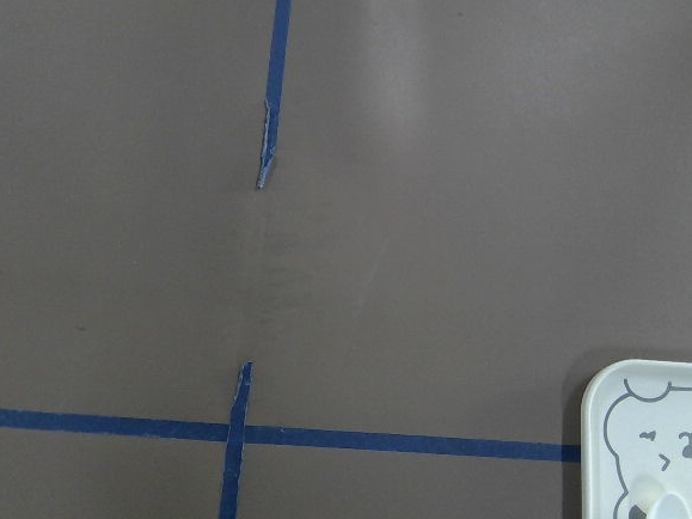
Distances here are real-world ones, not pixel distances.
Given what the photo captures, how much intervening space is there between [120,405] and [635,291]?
1.053 ft

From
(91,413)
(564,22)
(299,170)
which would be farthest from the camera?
(564,22)

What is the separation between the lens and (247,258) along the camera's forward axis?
0.336 meters

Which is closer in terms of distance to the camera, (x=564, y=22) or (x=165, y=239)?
(x=165, y=239)

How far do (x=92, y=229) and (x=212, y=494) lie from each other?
168mm

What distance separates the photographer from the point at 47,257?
32.8 cm

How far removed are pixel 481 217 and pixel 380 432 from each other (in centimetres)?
14.7

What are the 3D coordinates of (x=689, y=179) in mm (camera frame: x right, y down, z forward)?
(233, -54, 371)

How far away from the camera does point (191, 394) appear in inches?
12.58

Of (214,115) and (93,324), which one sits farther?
(214,115)

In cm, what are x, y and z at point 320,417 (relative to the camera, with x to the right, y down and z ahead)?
(-1.4, 9.2, 32.2)

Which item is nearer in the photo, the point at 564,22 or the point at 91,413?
the point at 91,413

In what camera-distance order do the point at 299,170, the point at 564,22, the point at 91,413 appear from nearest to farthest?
1. the point at 91,413
2. the point at 299,170
3. the point at 564,22

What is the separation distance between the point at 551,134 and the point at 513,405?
0.589 ft

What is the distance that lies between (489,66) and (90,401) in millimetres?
324

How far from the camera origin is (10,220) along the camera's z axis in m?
0.330

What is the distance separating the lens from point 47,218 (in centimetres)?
33.2

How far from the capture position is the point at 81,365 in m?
0.318

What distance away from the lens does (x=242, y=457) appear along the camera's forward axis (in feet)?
1.033

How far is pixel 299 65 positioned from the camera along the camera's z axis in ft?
1.191

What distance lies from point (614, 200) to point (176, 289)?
28.5 centimetres

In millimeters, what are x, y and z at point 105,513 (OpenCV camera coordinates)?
(-131, 138, 304)

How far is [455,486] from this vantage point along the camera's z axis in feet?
1.052
